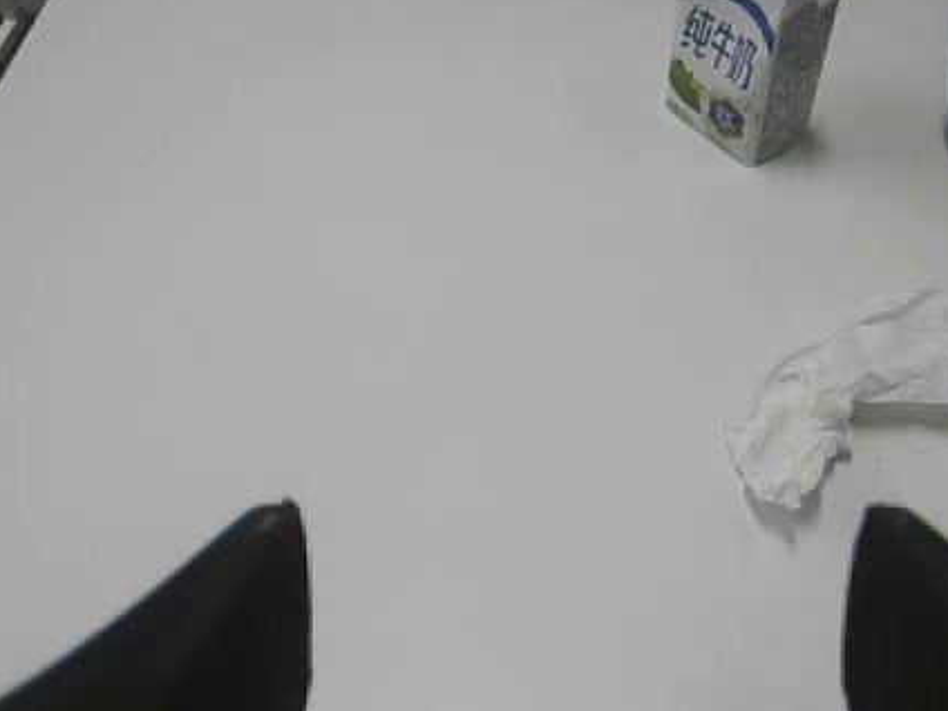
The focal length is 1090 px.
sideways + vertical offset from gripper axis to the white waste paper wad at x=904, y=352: 132 millimeters right, 99 millimeters down
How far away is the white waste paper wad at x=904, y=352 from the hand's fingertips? 338 millimeters
